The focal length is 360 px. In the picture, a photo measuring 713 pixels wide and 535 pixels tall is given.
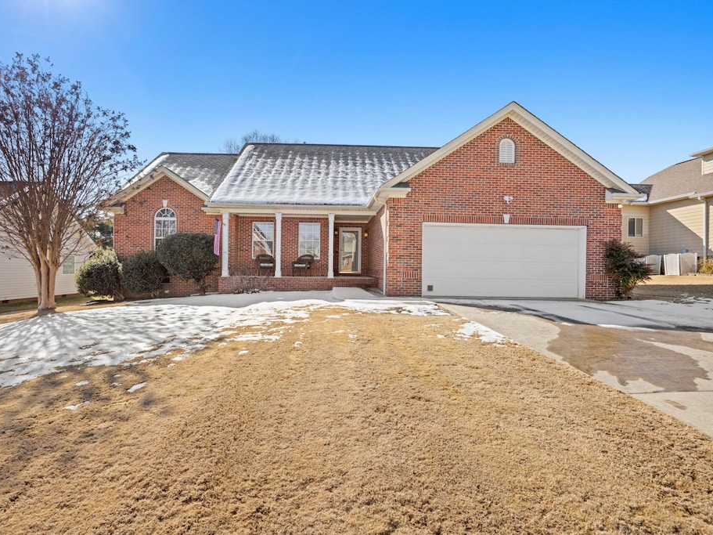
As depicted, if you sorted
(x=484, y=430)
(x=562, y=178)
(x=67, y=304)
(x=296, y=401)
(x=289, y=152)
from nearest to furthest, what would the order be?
1. (x=484, y=430)
2. (x=296, y=401)
3. (x=562, y=178)
4. (x=67, y=304)
5. (x=289, y=152)

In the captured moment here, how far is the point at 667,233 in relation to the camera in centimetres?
2022

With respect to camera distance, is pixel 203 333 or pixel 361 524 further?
pixel 203 333

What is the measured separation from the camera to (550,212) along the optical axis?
35.7 ft

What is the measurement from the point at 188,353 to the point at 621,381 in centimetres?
504

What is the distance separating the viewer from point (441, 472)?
2.30 meters

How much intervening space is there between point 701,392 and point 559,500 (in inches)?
99.7

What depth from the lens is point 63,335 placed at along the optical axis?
597cm

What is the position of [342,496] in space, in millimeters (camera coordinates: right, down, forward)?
(-85, 1319, 2092)

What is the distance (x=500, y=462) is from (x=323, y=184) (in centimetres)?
1325

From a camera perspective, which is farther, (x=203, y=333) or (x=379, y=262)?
(x=379, y=262)

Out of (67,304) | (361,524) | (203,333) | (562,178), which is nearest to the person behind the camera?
(361,524)

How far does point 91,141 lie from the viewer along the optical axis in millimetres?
9452

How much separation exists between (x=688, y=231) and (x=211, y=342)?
23371 millimetres

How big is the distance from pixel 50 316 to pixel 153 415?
26.0ft

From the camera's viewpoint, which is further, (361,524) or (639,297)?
(639,297)

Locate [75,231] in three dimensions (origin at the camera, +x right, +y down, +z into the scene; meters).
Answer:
(-7.75, -0.99, 9.69)

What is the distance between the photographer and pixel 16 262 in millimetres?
16926

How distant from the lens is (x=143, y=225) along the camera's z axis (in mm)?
13922

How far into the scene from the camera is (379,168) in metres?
16.4

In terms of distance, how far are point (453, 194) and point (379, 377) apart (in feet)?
26.2

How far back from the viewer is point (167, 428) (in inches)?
110

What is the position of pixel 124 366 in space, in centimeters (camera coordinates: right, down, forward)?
(-278, 119, 423)
